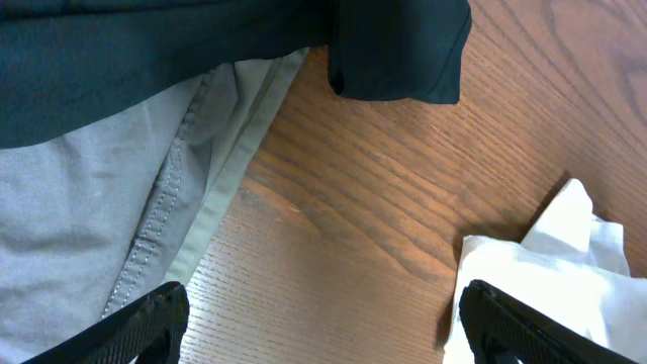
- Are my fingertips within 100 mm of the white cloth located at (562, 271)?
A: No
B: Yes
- A
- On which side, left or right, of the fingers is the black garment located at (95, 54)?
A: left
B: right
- A
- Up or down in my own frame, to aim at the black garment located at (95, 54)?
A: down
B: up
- B
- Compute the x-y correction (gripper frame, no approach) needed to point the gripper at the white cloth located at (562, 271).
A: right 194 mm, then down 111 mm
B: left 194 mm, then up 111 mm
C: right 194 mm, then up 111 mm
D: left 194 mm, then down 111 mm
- A
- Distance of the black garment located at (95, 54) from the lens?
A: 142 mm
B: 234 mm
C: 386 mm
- A
